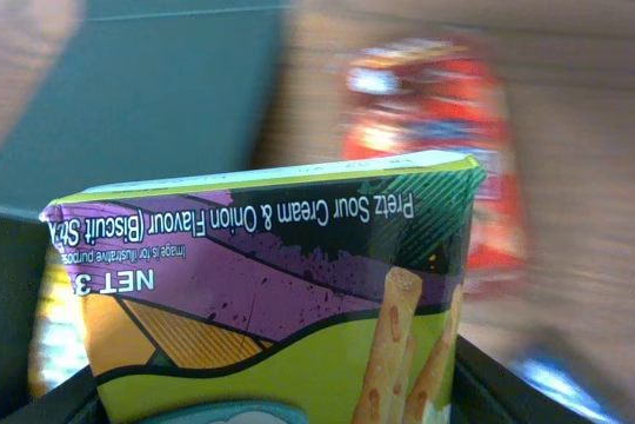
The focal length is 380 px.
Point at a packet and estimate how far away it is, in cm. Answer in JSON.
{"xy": [265, 280], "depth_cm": 6.6}
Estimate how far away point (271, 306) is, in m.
0.066
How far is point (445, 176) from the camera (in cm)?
6.4
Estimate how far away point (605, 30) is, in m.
0.209
